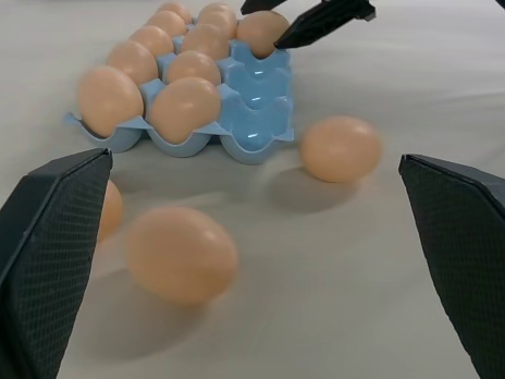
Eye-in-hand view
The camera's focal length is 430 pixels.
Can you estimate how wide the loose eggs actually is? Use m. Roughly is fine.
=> 0.05 meters.
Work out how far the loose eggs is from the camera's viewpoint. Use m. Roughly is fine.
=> 0.16 meters.
